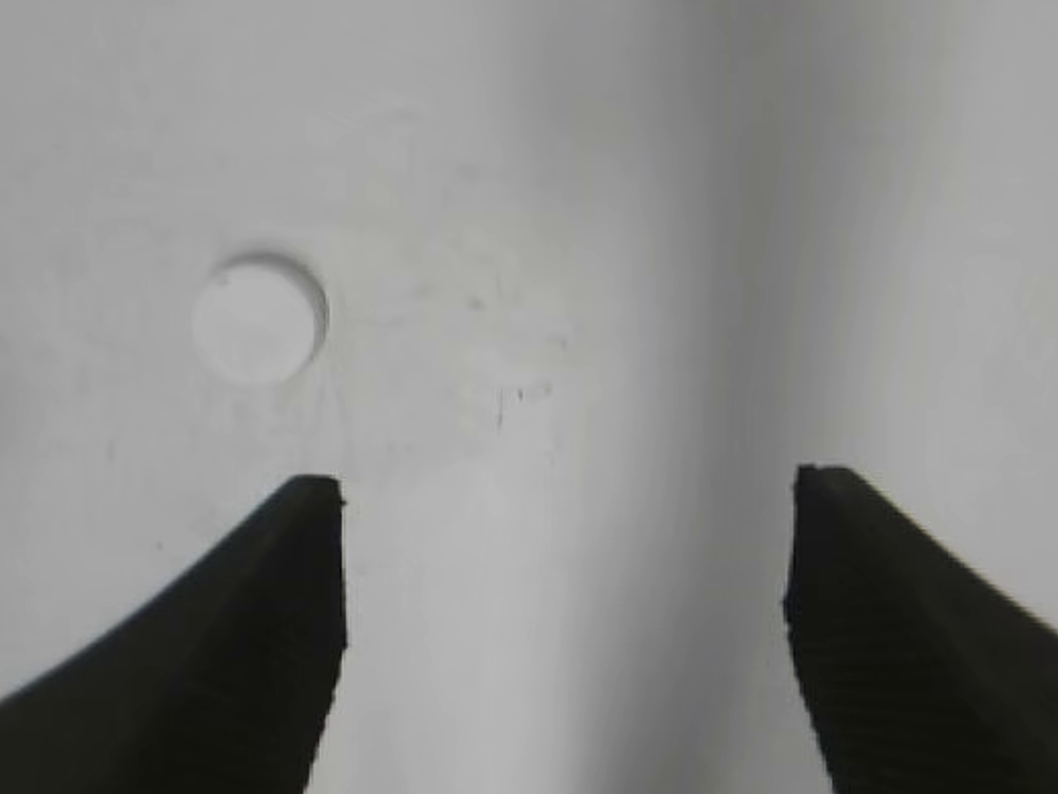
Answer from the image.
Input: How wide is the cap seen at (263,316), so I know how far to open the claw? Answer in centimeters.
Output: 4.3 cm.
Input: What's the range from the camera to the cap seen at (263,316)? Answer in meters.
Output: 0.316 m.
